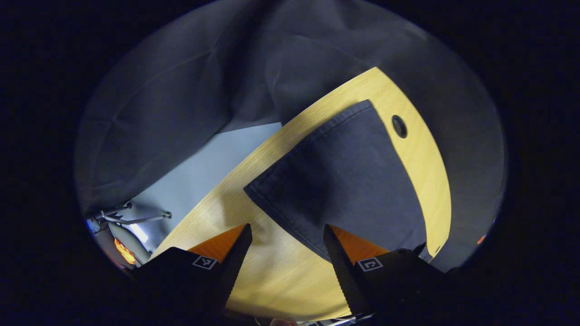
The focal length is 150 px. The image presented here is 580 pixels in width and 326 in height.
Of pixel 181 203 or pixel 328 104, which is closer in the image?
pixel 328 104

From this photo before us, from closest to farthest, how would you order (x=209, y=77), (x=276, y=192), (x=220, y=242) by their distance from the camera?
(x=220, y=242) < (x=276, y=192) < (x=209, y=77)

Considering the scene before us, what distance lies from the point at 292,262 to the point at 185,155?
899 mm

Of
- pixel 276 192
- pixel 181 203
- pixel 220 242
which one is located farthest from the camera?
pixel 181 203

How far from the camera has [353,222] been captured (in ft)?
0.62

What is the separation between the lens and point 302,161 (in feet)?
0.57

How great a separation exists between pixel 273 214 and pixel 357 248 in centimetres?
10.5

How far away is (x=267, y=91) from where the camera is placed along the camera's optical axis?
22.60 inches

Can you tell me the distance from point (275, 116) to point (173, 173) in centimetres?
88.3

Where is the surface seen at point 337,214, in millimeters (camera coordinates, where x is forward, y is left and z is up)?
(183, -66, -77)

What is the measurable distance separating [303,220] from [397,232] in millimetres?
229

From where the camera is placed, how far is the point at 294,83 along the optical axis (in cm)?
49.2

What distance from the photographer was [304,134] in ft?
0.60

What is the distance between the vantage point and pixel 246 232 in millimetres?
129

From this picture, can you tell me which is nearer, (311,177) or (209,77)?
(311,177)

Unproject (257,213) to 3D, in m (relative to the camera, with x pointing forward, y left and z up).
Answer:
(0.161, 0.039, -0.065)

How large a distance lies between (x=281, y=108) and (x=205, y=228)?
26.72 inches

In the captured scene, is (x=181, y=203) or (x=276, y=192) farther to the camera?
(x=181, y=203)

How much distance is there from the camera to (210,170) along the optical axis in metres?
0.87

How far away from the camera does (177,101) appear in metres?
0.33

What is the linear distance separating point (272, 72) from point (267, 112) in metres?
0.33

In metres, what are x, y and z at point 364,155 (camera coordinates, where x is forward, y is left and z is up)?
(0.197, -0.113, 0.017)

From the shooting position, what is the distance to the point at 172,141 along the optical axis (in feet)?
1.69
